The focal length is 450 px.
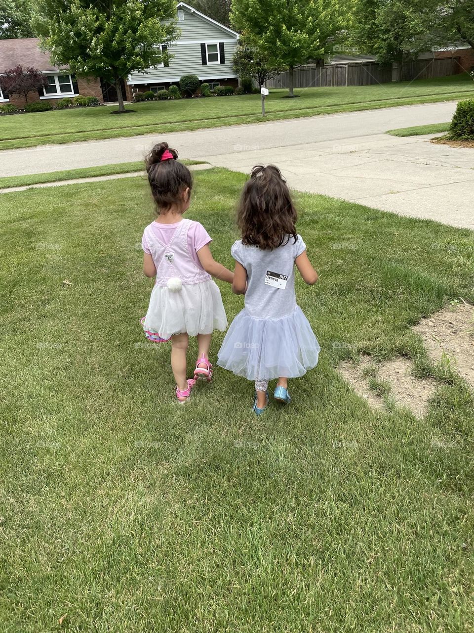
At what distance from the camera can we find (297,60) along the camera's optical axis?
87.5 feet

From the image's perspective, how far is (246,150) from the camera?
11.5 m

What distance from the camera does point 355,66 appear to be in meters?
36.3

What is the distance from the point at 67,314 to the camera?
13.0 feet

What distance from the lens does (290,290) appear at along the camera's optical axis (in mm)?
2396

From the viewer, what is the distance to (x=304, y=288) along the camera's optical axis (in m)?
4.01

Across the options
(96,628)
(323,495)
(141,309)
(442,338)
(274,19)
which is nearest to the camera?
(96,628)

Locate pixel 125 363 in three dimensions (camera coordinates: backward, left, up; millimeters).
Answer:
(-3209, 799, -338)

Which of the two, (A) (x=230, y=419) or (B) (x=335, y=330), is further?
(B) (x=335, y=330)

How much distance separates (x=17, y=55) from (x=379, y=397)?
4230cm

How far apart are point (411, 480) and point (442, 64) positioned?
149 ft

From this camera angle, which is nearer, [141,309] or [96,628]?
[96,628]

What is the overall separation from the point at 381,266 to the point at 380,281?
0.30 m

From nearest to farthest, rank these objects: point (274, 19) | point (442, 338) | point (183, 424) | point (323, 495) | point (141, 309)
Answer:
point (323, 495) → point (183, 424) → point (442, 338) → point (141, 309) → point (274, 19)

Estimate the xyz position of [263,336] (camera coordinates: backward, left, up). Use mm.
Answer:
(-2418, -143, -108)

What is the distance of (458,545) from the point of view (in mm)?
1721

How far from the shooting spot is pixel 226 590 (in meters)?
1.65

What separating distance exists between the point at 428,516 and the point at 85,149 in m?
14.6

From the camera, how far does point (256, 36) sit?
27.5 metres

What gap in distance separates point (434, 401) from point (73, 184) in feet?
28.2

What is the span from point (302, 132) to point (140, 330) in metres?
12.2

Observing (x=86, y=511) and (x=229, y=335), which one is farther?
(x=229, y=335)

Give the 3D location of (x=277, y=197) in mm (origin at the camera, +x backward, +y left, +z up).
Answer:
(-2143, -193, 571)
